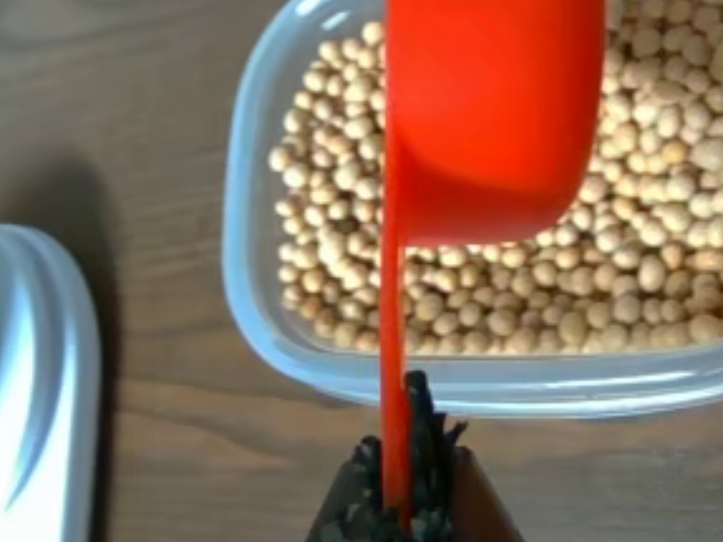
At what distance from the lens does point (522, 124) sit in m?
0.102

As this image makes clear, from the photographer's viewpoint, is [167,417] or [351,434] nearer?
[351,434]

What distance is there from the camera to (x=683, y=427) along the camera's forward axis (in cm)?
22.1

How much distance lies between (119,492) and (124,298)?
0.082 m

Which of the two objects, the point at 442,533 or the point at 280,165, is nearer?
the point at 442,533

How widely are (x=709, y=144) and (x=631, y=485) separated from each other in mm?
98

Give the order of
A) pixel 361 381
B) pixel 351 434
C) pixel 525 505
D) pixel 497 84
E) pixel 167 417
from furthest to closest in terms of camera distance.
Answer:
pixel 167 417 > pixel 351 434 > pixel 525 505 > pixel 361 381 > pixel 497 84

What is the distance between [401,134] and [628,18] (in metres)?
0.124

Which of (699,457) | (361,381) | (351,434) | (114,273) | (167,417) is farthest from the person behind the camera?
(114,273)

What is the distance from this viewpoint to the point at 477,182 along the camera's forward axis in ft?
0.341

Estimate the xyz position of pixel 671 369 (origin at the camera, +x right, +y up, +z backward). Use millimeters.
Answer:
(60, -19, -157)

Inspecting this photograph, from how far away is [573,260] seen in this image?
0.669ft

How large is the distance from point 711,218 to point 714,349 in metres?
0.042

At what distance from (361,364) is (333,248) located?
1.59 inches

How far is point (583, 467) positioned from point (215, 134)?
20.6 centimetres

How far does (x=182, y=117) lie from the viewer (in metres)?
0.366

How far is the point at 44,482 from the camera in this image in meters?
0.339

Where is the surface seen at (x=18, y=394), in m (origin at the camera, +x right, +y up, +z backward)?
(-0.137, -0.049, -0.336)

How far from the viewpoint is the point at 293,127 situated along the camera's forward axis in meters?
0.235

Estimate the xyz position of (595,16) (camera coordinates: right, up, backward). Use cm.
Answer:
(3.1, 3.4, -10.5)

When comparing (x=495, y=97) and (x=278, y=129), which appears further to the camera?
(x=278, y=129)

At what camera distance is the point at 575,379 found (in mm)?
167

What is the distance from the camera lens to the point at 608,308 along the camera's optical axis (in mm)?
193
